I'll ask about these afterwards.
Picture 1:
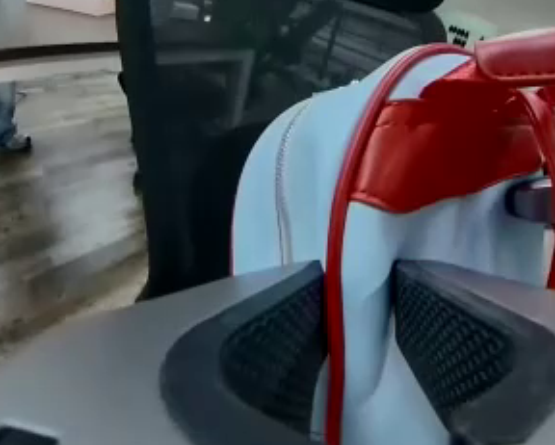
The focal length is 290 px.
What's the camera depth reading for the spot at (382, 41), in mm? 372
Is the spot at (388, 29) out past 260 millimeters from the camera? Yes
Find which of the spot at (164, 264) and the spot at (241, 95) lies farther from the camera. spot at (164, 264)
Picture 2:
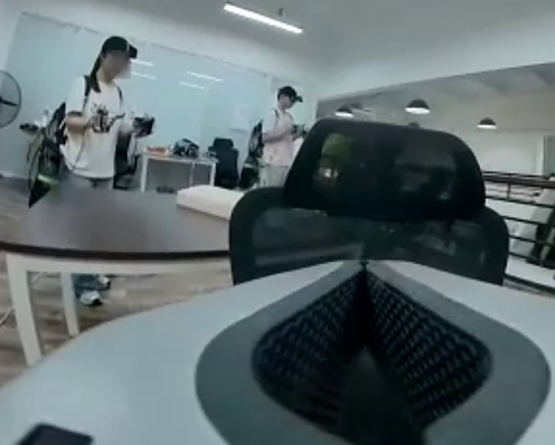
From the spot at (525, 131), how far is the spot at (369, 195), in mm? 6733
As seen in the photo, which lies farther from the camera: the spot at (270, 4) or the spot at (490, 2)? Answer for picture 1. spot at (490, 2)
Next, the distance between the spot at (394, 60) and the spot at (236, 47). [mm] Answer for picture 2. 2880
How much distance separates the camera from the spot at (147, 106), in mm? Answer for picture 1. 337
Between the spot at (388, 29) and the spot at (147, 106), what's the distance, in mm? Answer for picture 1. 369
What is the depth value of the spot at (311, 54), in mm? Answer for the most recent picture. 5130
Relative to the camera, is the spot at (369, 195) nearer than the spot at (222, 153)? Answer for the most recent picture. Yes
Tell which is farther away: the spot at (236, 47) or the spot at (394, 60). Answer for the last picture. spot at (236, 47)
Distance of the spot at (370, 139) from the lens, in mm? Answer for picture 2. 490
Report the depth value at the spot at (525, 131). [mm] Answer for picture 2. 4586
